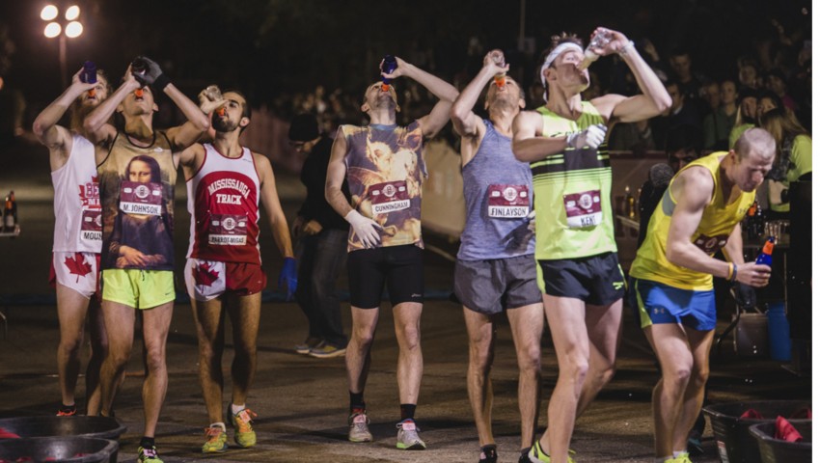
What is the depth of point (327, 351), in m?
20.452
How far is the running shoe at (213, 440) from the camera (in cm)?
1381.1
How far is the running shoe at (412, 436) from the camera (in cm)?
1392.1
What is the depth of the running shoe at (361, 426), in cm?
1436.2
